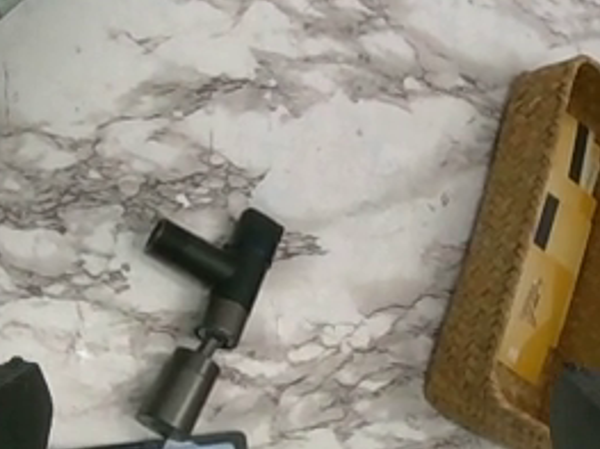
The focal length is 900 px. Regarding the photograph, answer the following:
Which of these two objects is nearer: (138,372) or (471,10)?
(138,372)

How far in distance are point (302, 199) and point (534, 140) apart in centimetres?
16.4

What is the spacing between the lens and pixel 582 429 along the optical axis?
135 millimetres

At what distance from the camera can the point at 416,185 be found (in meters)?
0.572

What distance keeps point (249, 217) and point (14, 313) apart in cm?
13.0

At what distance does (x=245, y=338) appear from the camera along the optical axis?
486mm

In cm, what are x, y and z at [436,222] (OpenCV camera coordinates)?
(8.8, -0.1, 57.4)

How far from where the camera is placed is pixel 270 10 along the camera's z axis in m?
0.538

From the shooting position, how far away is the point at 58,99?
1.499 feet

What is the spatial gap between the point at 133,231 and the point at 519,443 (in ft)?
0.868

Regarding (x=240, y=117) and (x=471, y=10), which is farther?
(x=471, y=10)

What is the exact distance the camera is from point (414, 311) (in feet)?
1.806

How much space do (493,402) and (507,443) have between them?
0.202ft

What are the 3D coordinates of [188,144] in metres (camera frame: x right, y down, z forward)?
(-0.060, -0.043, 0.490)

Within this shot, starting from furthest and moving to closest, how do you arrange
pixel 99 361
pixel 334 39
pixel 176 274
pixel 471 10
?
pixel 471 10 → pixel 334 39 → pixel 176 274 → pixel 99 361

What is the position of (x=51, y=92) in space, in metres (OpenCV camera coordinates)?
(-0.124, -0.065, 0.455)

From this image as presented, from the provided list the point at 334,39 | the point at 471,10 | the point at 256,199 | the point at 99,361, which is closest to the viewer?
the point at 99,361

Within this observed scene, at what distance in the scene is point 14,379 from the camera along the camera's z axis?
13.8 centimetres

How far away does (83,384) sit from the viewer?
1.424 ft

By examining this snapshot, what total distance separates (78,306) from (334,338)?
0.150 metres

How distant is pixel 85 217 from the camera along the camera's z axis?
45.2 centimetres

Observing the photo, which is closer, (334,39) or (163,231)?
(163,231)

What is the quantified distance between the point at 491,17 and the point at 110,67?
0.295m
